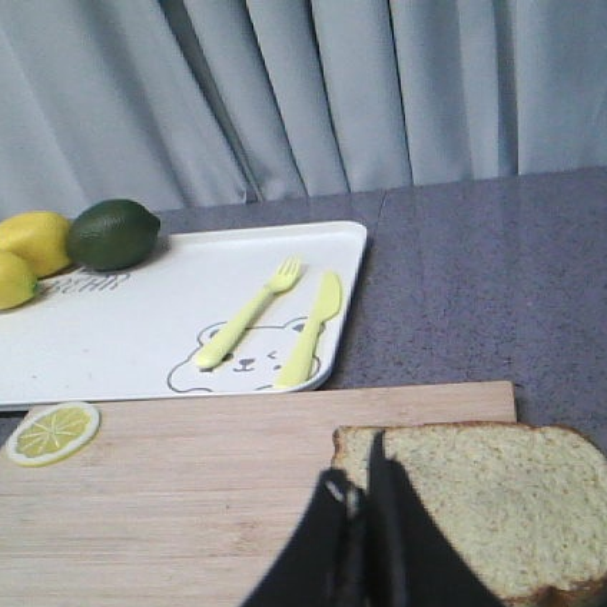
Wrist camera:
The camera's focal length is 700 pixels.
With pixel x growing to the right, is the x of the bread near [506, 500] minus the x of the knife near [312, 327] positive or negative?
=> Positive
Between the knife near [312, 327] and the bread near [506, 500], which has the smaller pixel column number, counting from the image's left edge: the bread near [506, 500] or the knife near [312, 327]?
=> The knife
